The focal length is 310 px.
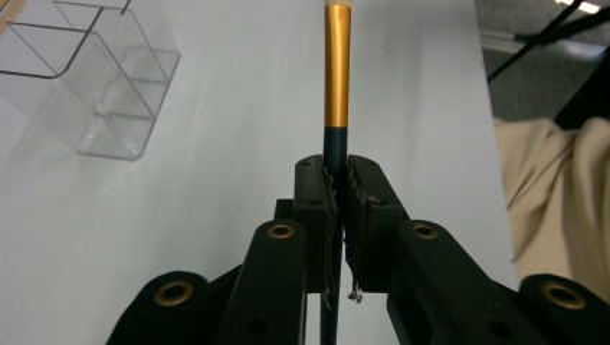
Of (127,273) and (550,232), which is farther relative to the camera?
(550,232)

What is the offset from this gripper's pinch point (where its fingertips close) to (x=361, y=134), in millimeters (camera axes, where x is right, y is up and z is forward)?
(42, 43, 170)

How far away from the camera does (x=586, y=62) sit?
4.002 feet

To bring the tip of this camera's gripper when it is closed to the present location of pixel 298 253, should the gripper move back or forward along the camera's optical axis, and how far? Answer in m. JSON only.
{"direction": "back", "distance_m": 0.051}

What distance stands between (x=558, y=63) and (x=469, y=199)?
53.55 inches

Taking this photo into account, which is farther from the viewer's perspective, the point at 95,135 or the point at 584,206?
the point at 584,206

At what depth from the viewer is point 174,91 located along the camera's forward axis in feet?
0.98

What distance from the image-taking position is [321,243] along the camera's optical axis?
0.252 feet

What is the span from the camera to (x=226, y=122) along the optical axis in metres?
0.28

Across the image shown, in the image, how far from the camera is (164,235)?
240 millimetres

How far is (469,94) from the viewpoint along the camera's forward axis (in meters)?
0.31

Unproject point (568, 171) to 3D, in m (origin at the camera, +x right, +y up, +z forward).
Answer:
(0.269, 0.001, 0.316)

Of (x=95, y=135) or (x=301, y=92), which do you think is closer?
(x=95, y=135)

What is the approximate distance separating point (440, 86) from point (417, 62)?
0.04 meters

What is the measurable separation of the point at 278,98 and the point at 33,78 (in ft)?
0.58

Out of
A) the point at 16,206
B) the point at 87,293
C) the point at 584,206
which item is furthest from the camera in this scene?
the point at 584,206

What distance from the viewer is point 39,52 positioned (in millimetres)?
205

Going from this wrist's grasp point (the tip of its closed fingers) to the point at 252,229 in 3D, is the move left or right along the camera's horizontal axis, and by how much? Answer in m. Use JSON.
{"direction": "left", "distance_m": 0.051}

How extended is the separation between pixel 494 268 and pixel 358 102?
17.9 centimetres

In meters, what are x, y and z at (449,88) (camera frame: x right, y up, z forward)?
(0.144, 0.084, 0.310)

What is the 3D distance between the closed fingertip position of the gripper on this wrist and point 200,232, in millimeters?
161

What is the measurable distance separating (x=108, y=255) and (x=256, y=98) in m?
0.18

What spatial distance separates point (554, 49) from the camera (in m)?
1.25

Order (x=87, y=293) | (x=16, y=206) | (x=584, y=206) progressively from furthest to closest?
1. (x=584, y=206)
2. (x=16, y=206)
3. (x=87, y=293)

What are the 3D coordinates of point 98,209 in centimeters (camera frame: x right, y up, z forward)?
(-16.4, -2.9, 24.7)

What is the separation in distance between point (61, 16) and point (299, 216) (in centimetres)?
27.0

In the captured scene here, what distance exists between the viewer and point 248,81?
0.31 meters
